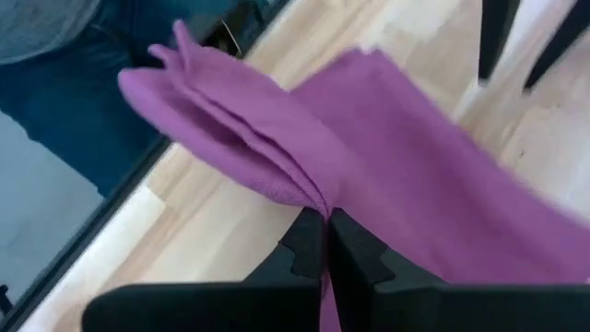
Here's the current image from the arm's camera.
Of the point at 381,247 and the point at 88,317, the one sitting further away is the point at 381,247.
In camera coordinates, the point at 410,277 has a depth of 6.0cm.
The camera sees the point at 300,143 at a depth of 14.7cm.
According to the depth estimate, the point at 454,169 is 19.5cm from the camera.
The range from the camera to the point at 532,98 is 22.1cm.
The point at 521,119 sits 21.8cm from the camera.
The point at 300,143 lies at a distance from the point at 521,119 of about 18.0cm.
